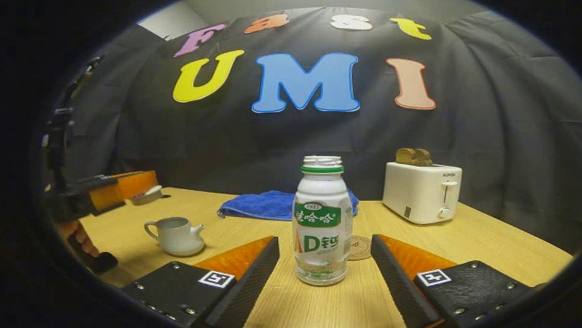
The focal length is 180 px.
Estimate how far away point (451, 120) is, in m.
0.506
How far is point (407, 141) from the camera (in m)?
0.543
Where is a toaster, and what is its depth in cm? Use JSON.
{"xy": [422, 188], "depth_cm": 33.7}
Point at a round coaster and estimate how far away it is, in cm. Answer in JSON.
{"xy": [361, 243], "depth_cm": 29.9}
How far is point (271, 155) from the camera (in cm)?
57.4
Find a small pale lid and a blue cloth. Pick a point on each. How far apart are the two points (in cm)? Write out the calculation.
Small pale lid: at (319, 164), depth ≈ 17.0 cm
Blue cloth: at (271, 205), depth ≈ 45.2 cm
Offset in the image plane ≈ 14.3 cm
Depth offset = 45.2 − 17.0 = 28.2 cm
Straight-line distance = √(offset in the image plane² + depth offset²) = √(14.3² + 28.2²) = 31.6 cm
